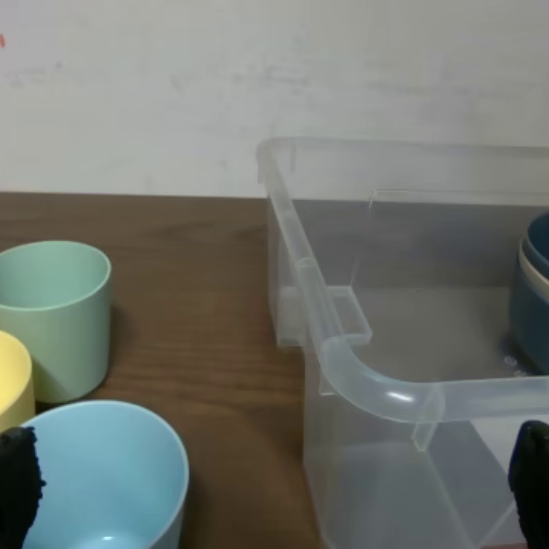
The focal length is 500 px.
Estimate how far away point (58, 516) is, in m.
0.222
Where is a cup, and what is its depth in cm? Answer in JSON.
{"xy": [43, 281], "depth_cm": 32.5}
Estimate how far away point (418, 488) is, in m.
0.187
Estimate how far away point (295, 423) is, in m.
0.317
